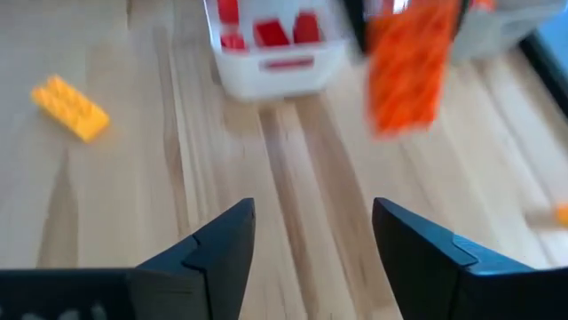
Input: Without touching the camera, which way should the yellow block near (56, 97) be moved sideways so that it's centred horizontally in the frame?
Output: Right
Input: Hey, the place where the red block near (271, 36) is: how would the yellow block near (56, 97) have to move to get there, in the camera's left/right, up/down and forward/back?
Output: Right: 8.1 in / up: 3.3 in / forward: 2.4 in
